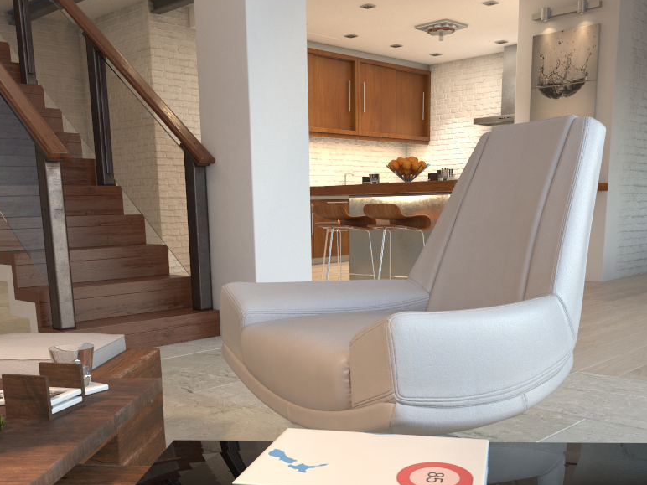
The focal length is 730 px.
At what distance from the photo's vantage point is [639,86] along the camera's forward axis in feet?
24.2

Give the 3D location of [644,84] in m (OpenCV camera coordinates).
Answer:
(3.10, -1.49, 7.46)

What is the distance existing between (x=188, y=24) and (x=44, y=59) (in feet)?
12.1

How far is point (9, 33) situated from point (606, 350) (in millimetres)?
4901

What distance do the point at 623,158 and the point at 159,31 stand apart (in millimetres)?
5181

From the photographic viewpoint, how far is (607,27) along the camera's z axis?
23.0 ft

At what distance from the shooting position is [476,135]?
11.1m

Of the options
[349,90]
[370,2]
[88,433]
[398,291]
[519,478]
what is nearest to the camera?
[519,478]

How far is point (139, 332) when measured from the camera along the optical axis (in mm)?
4000

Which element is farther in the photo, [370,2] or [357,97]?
[357,97]

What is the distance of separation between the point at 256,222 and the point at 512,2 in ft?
17.4

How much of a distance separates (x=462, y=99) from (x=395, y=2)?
3419 millimetres

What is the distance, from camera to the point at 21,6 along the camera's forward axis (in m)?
5.69

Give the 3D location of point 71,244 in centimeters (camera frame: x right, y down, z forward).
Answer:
(-154, 1, 452)

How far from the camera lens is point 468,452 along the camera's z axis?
3.40 ft

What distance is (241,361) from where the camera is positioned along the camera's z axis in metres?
2.22

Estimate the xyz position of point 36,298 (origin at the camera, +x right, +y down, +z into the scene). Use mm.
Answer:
(-1523, 297, 3868)

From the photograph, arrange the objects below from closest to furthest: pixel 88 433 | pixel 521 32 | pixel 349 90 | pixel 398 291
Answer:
1. pixel 88 433
2. pixel 398 291
3. pixel 521 32
4. pixel 349 90

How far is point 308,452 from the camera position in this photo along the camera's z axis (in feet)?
3.44

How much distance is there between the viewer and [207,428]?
8.19ft

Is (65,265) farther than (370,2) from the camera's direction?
No

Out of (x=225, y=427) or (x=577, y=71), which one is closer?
(x=225, y=427)

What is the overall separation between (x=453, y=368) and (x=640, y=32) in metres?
6.70
